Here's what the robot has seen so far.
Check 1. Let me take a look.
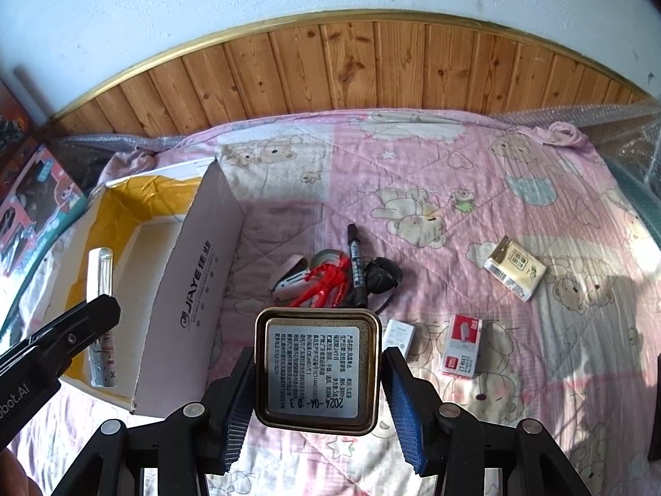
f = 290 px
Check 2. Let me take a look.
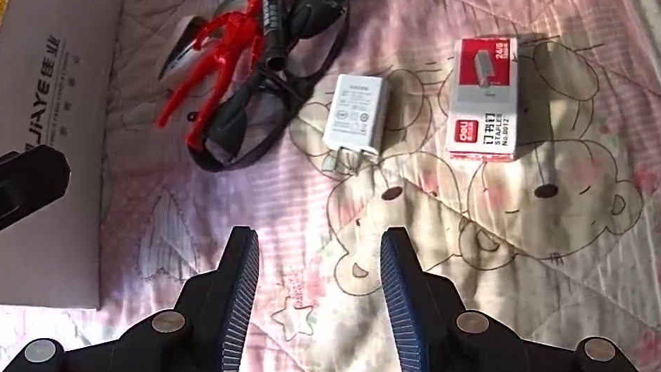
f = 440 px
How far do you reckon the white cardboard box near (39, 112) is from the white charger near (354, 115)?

22.8 cm

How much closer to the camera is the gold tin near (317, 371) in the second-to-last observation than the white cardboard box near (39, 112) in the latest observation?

17.4 cm

